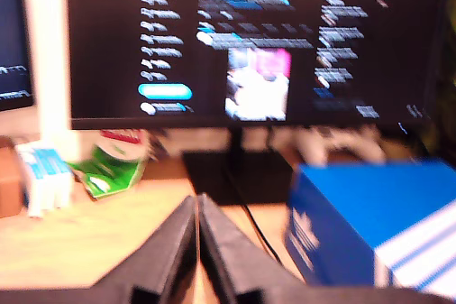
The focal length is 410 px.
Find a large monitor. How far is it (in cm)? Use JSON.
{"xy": [222, 11], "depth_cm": 54.5}
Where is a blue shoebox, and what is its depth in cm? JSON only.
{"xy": [381, 225], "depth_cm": 38.6}
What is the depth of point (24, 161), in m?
0.578
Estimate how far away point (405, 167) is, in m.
0.506
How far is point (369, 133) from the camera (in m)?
0.775
